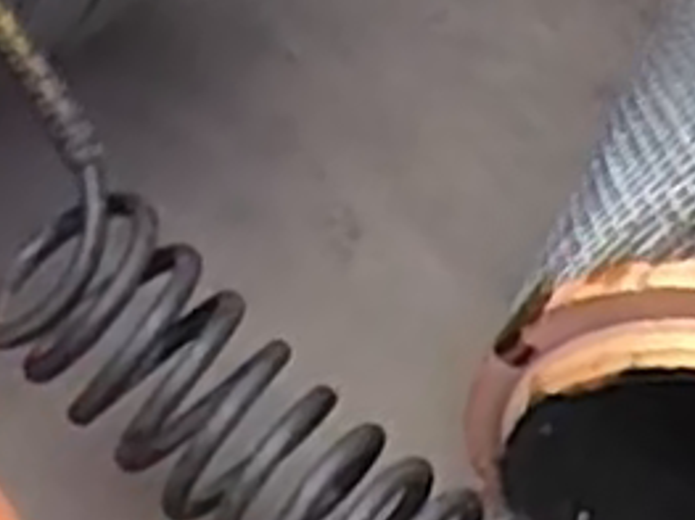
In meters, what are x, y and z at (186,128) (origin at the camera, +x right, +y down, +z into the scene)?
(-0.106, -0.089, 1.206)

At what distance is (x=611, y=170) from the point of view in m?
0.831

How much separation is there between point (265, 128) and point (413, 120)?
0.110 meters

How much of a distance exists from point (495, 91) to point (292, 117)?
0.143m

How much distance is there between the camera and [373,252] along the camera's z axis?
1.119 metres

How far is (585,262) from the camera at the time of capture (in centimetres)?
78.8

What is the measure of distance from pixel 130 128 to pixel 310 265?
0.581ft

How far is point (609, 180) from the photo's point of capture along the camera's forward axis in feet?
2.718

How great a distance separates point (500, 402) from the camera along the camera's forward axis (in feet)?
2.732

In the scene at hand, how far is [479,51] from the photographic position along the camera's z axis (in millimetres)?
1262

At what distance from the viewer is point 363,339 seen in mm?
1090

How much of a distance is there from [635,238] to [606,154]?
0.255ft

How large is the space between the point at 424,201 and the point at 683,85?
0.310m

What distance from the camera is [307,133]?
1.181 metres

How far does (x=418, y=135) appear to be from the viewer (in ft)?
4.018

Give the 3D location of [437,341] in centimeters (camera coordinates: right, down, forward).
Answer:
(5.4, 4.9, 107.0)

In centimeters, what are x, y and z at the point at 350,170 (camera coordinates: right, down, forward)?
(0.2, -5.8, 115.1)

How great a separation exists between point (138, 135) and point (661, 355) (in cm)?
54.2
